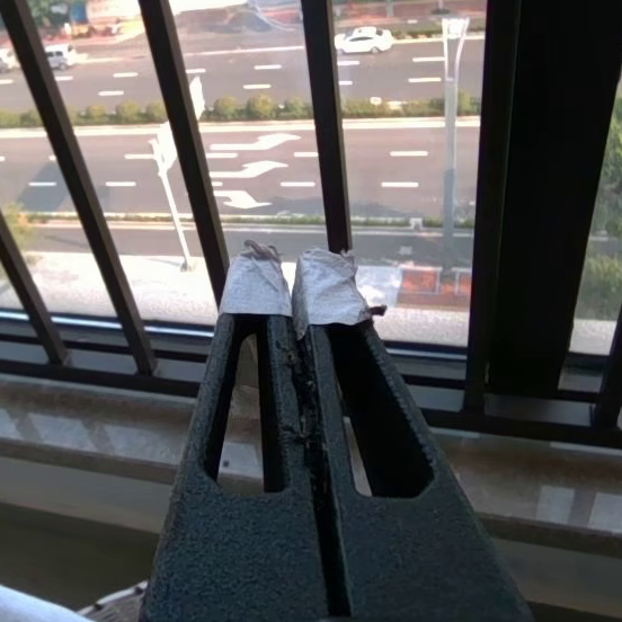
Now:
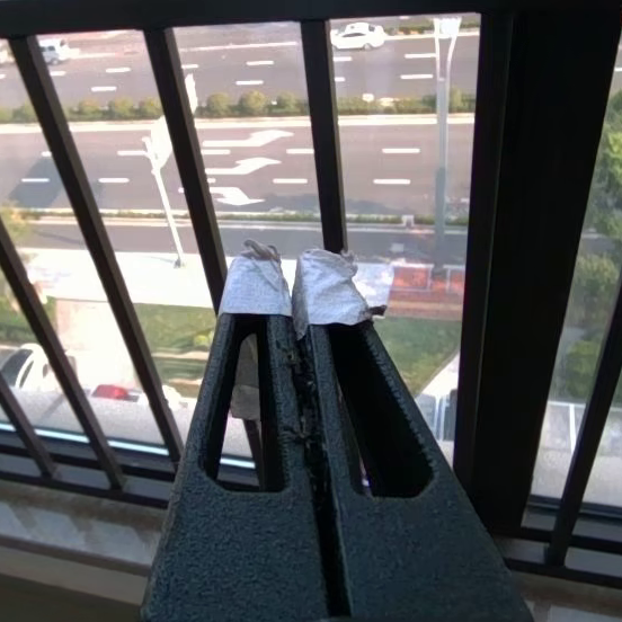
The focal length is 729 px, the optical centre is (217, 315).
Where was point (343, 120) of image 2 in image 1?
[349, 123]
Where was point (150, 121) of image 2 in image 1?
[157, 125]
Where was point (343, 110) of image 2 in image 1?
[350, 114]
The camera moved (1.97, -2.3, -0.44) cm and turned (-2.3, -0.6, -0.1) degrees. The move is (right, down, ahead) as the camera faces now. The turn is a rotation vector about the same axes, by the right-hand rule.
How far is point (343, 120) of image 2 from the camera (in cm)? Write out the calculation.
Same point in image 1: (349, 123)
Lens distortion: small
With the camera's turn undone = (349, 123) rotated by (2.3, 0.6, 0.1) degrees = (359, 91)
Disparity in y = 91 - 120 = -29 px
Pixels from centre = 91 - 315 = -224 px
Depth = (focal length · move down - pixels from centre · move ahead) / disparity = (729 · (-2.3) - (-224) · (-0.44)) / (-29) = (-1676.7 - 98.56) / (-29) = -1775.26 / (-29) = 61.2 cm
